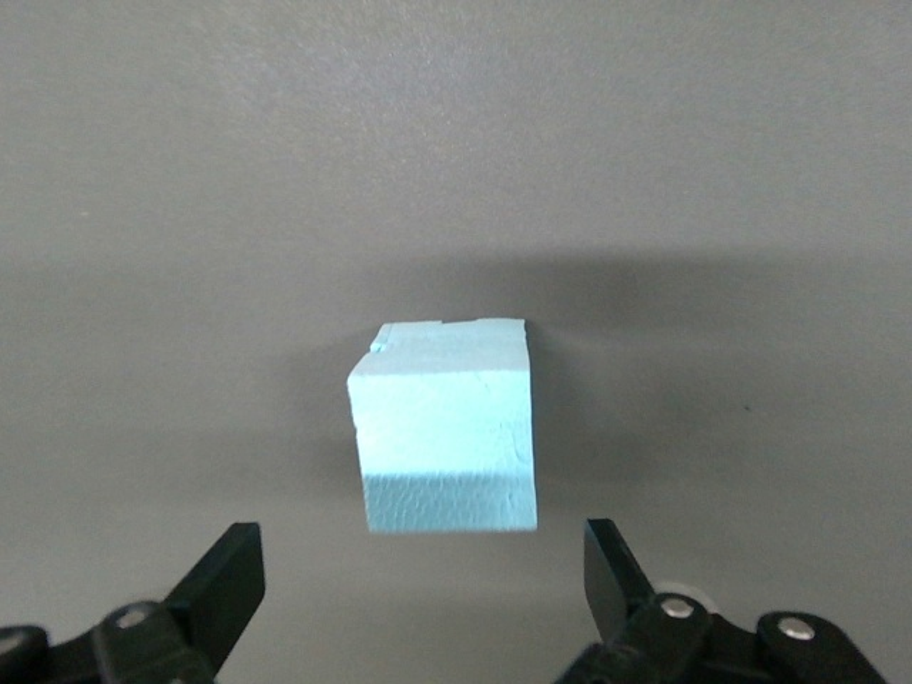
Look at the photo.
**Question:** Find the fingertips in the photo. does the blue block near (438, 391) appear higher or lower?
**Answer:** higher

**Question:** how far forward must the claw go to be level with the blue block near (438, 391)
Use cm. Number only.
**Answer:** 0.8

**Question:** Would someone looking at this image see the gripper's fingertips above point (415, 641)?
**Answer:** yes

